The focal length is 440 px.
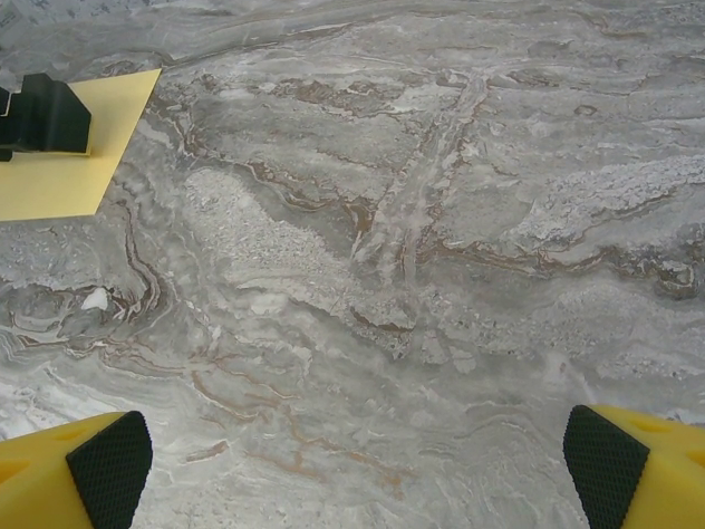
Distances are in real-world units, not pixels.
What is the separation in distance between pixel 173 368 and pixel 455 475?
176 mm

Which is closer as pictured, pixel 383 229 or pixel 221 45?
pixel 383 229

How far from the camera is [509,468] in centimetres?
20.6

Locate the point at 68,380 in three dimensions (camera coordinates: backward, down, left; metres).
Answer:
(-0.281, 0.075, 0.185)

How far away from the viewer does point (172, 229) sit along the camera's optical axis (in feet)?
1.089

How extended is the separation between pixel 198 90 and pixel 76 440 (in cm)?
41.1

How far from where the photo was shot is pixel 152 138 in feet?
1.302

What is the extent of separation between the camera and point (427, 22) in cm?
40.3

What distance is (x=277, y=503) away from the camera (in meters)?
0.218

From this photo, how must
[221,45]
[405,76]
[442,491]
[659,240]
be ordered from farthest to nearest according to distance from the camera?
[221,45] > [405,76] > [659,240] > [442,491]

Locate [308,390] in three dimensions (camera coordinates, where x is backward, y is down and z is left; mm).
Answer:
(-246, 71, 25)

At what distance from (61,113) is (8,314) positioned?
16.2 centimetres

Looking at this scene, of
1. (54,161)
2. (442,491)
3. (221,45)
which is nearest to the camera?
(442,491)

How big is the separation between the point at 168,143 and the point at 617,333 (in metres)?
0.373

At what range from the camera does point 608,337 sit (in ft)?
0.746

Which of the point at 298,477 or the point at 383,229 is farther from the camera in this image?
the point at 383,229

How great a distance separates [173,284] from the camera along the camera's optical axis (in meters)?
0.305

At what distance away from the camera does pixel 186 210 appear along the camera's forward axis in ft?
1.113

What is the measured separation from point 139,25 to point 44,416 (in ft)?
1.511

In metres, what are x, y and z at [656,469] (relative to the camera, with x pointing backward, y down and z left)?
(-0.067, 0.032, -0.047)

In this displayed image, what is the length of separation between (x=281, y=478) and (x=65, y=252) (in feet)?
0.836

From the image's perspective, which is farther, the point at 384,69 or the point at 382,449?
the point at 384,69

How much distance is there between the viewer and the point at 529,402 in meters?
0.219
